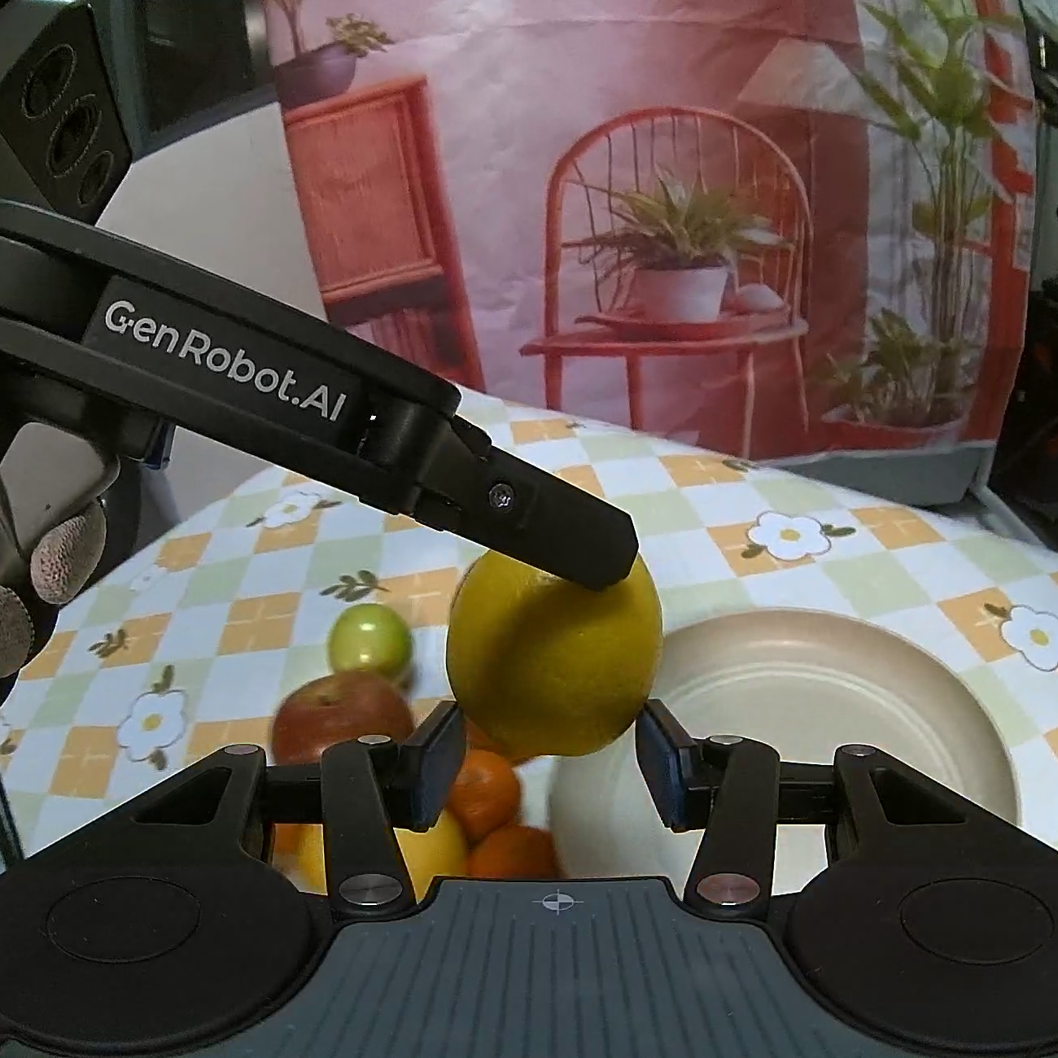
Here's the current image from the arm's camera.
Across the image, toward the lemon seen at column 553, row 662, which way does the plate seen at column 802, row 681 need to go? Left or right?

left

So to get the lemon seen at column 553, row 662 to the plate seen at column 802, row 681, are we moving it closer to the camera or farther from the camera?

farther

Is the lemon seen at column 553, row 662 narrow enough to be grasped by fingers that can open only to 3 cm?

no

